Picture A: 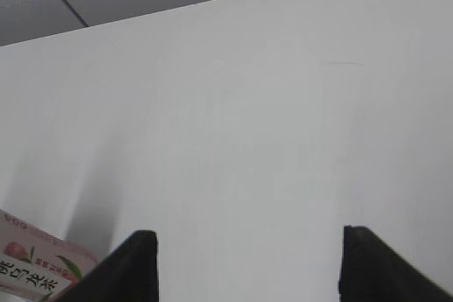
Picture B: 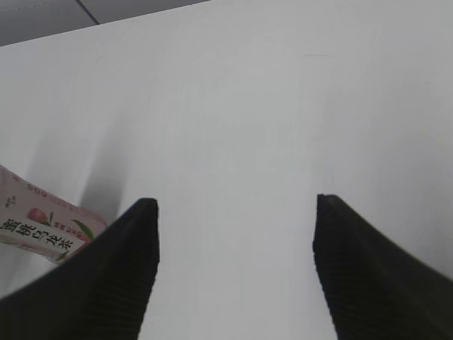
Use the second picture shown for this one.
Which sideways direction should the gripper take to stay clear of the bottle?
right
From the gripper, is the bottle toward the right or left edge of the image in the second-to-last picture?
left
